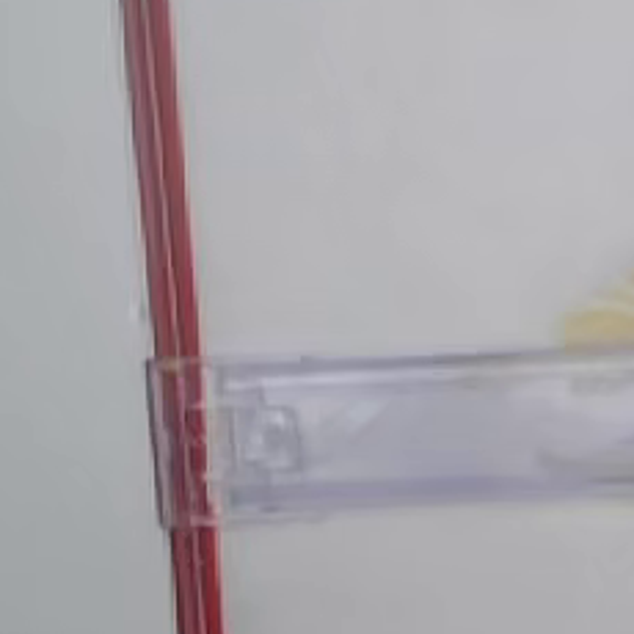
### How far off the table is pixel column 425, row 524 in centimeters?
about 0.0 cm

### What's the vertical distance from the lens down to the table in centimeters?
about 31.1 cm

